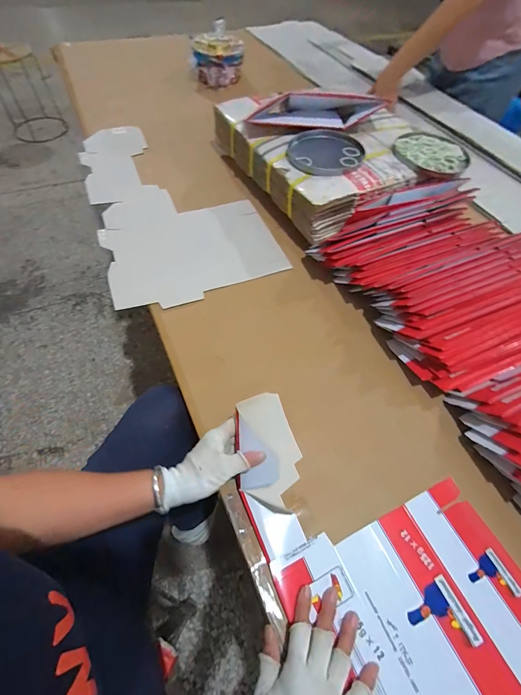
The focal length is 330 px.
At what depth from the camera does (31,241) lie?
5.873 ft

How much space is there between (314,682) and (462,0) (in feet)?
4.855

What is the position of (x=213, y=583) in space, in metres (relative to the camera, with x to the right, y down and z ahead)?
(-0.140, 0.707, 0.976)

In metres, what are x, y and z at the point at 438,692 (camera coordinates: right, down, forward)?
(0.195, 0.377, 0.356)

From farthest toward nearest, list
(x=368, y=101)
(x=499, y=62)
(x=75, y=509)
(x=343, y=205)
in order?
(x=499, y=62)
(x=368, y=101)
(x=343, y=205)
(x=75, y=509)

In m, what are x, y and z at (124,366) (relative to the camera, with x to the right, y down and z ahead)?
(-0.570, 0.081, 1.368)

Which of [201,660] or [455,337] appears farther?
[201,660]

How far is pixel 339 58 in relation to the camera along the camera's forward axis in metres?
1.361

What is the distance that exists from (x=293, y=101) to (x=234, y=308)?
555 millimetres

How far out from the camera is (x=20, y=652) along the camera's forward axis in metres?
0.201

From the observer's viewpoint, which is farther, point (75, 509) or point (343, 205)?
point (343, 205)

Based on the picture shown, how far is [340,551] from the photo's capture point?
42.2 cm

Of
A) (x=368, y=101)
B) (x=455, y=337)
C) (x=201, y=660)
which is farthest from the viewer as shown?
(x=201, y=660)

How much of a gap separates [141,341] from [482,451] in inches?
50.41

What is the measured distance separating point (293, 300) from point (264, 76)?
108.8 cm

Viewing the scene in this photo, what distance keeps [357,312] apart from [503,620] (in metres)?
0.486

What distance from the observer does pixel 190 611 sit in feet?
2.961

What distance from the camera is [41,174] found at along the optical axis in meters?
2.138

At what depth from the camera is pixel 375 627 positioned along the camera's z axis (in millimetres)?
383

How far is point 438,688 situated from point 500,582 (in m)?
0.144

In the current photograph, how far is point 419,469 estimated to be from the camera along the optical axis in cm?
48.5

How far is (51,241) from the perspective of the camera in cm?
180.7

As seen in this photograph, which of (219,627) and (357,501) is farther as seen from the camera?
(219,627)
